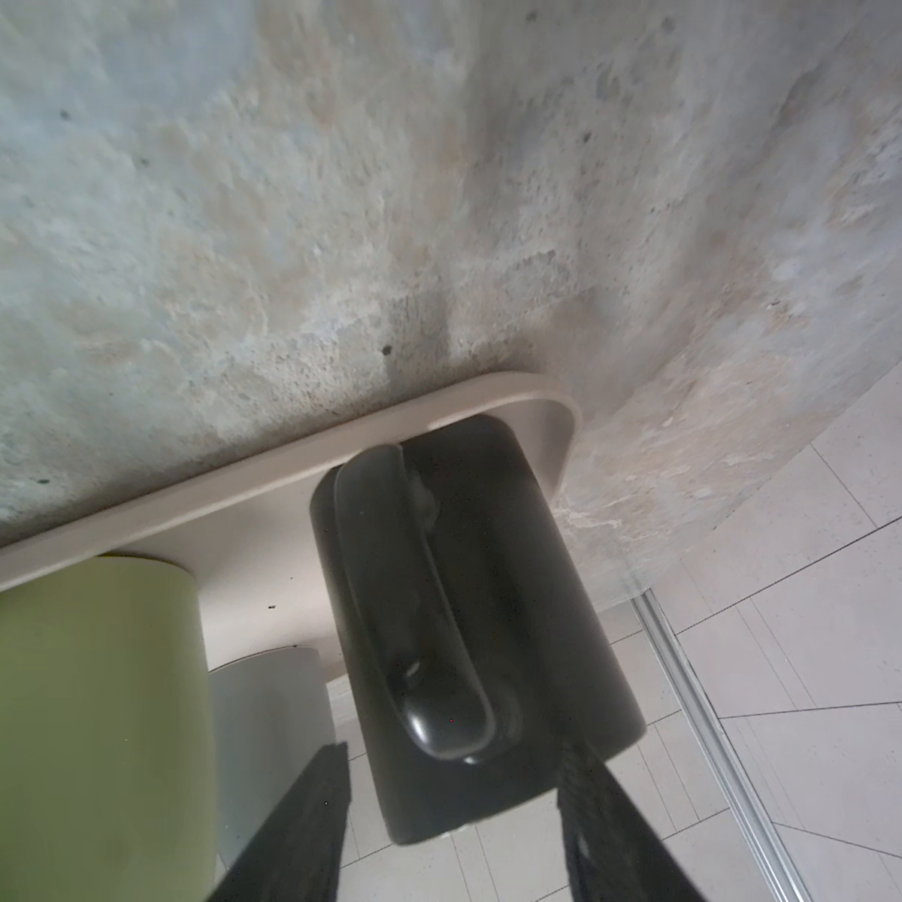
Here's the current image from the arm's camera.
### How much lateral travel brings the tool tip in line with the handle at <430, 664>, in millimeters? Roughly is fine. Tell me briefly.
I'd say 4mm left.

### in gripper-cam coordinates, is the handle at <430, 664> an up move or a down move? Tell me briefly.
Nudge it up.

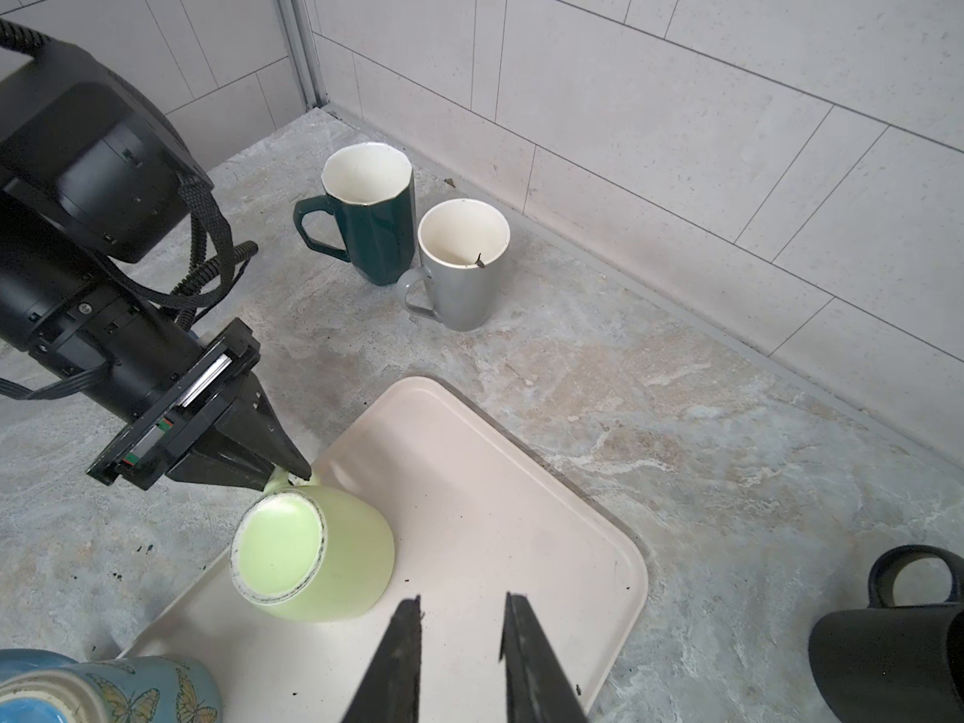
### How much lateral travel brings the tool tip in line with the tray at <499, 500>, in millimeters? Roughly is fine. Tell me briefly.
I'd say 36mm right.

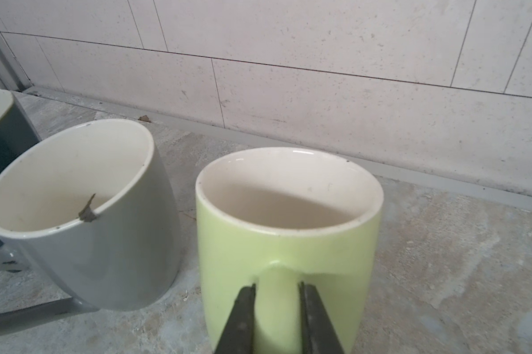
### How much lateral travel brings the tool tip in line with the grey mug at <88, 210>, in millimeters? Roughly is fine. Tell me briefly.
I'd say 83mm left.

